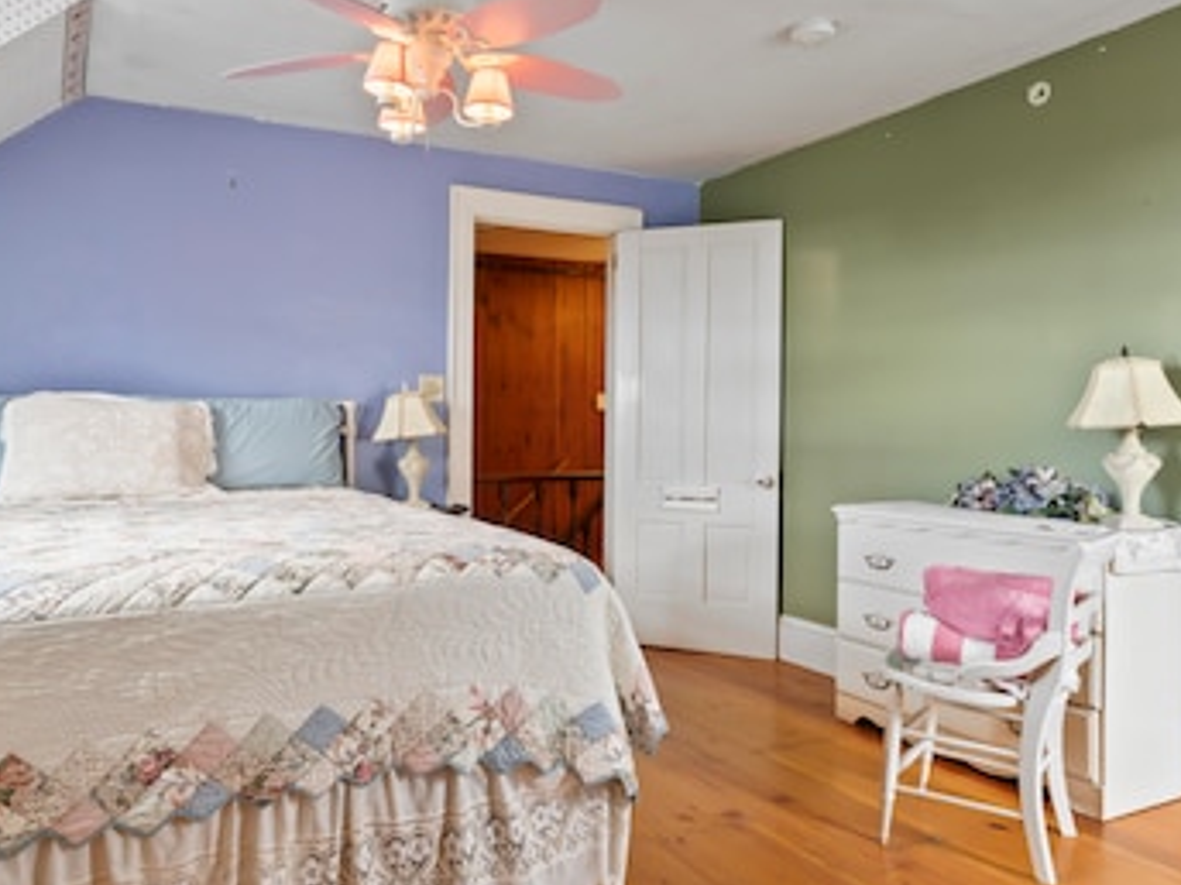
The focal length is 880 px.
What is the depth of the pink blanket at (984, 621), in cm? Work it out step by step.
Endpoints: (904, 614), (1047, 630)
Physical size ≈ 37.6 cm
Size in the image = √((1047 − 904)² + (630 − 614)²) = 144 px
Distance from the camera = focal length × physical size / size in the image = 880 × 37.6 / 144 = 229.8 cm
